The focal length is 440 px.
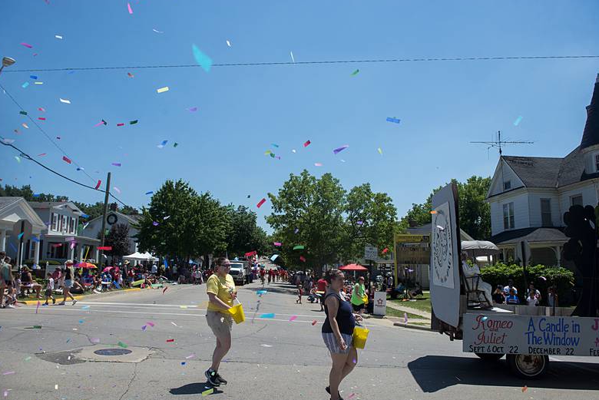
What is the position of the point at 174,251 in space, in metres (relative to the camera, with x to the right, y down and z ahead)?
(-12.22, 5.04, 43.50)

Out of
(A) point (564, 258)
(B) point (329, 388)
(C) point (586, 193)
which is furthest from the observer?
(C) point (586, 193)

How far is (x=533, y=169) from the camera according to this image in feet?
104

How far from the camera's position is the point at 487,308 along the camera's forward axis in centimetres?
843

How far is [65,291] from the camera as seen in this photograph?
669 inches

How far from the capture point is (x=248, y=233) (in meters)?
69.0

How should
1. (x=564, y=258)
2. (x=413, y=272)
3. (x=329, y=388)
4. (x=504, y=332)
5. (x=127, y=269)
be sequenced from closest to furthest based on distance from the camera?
(x=329, y=388) → (x=504, y=332) → (x=564, y=258) → (x=127, y=269) → (x=413, y=272)

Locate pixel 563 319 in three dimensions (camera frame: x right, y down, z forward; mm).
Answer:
(4186, 1890, 7044)

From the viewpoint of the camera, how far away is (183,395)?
5.55 meters

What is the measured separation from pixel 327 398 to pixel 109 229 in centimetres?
5849

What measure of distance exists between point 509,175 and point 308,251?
17.2 m

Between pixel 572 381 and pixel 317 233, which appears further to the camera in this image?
pixel 317 233

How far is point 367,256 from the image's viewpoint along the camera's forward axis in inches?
813

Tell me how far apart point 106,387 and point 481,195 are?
65.5 meters

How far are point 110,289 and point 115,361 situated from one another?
1989 cm

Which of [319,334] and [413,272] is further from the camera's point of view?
[413,272]

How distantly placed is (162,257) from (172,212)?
5.81 m

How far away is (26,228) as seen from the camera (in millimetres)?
17819

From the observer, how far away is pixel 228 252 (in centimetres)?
6954

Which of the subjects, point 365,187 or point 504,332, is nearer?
point 504,332

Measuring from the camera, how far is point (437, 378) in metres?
6.98

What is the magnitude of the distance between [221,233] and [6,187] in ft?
85.9

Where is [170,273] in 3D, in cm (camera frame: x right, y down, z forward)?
(-1263, 720, 4338)
